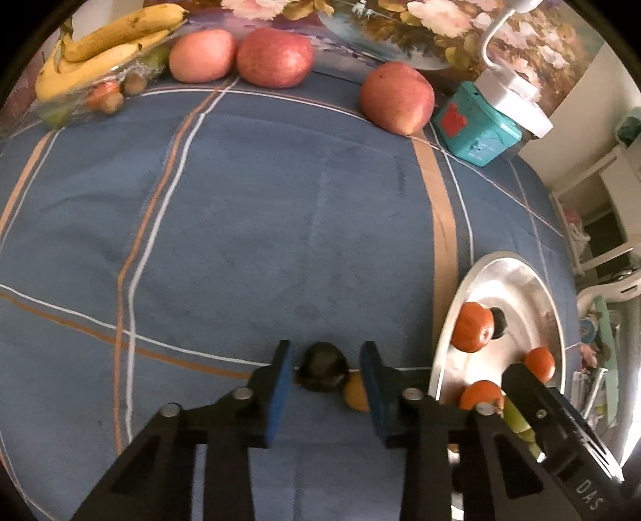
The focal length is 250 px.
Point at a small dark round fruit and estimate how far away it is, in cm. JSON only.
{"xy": [323, 366], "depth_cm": 11.9}
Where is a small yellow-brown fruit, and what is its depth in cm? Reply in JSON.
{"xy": [355, 392], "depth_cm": 11.9}
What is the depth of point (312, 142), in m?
0.17
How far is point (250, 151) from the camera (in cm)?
15.5
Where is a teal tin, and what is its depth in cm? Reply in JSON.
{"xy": [477, 124], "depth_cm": 19.3}
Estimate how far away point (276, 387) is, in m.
0.08
